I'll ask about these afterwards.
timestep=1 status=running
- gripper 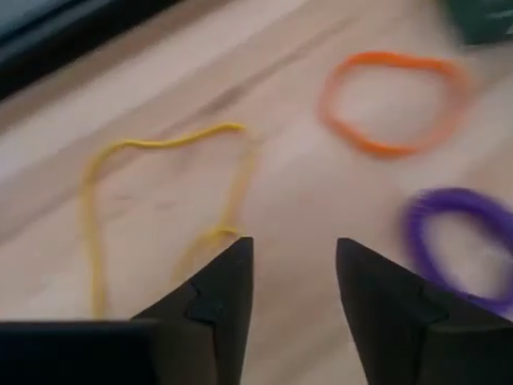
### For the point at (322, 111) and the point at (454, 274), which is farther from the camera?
The point at (322, 111).

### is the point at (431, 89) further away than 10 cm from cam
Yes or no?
Yes.

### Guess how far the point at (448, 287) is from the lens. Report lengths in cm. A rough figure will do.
Approximately 13 cm.

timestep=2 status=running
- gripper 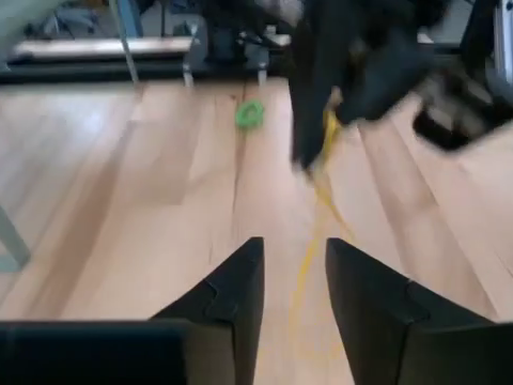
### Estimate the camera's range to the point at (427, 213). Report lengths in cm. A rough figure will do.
Approximately 30 cm.

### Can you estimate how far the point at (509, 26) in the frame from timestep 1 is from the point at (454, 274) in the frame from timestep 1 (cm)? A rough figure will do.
Approximately 11 cm.

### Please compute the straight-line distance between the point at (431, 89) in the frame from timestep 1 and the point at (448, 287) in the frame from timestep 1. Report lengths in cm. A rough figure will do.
Approximately 9 cm.

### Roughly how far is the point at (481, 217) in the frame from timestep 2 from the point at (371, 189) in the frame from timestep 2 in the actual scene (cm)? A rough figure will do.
Approximately 9 cm.

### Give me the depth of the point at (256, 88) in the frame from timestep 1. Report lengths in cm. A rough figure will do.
Approximately 16 cm.

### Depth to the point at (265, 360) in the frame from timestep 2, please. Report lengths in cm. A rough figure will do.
Approximately 21 cm.

